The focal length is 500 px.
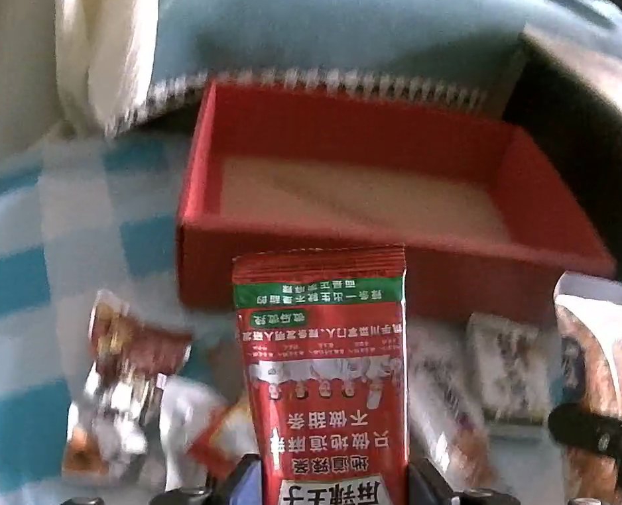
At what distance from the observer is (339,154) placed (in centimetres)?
43.2

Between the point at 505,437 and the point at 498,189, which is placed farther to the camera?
the point at 498,189

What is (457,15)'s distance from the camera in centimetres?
42.2

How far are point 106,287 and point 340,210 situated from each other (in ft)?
0.62

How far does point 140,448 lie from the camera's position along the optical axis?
0.23 metres

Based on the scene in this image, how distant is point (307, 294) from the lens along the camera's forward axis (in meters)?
0.15

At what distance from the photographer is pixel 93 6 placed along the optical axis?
0.29m

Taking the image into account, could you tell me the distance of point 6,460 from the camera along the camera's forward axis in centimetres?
21.9

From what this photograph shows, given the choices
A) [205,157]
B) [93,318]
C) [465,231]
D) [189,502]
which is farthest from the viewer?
[465,231]

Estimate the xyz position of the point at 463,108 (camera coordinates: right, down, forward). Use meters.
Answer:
(0.158, -0.158, 0.494)

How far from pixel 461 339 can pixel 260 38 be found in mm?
274

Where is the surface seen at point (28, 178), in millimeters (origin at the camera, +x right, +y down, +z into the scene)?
(-230, -70, 356)

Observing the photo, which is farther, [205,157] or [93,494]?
[205,157]

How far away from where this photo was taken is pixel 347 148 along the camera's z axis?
0.43m

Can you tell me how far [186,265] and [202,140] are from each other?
10.4cm

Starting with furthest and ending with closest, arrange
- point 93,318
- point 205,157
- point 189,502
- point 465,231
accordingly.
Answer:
point 465,231 > point 205,157 > point 93,318 > point 189,502

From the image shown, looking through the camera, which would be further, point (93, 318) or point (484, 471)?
point (93, 318)

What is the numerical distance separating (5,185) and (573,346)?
0.41 m

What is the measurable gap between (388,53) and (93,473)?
392mm

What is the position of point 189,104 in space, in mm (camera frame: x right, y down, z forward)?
(-104, -132, 409)

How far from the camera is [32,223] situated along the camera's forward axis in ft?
1.07

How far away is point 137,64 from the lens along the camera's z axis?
0.31 metres

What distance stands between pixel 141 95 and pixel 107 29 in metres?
0.06
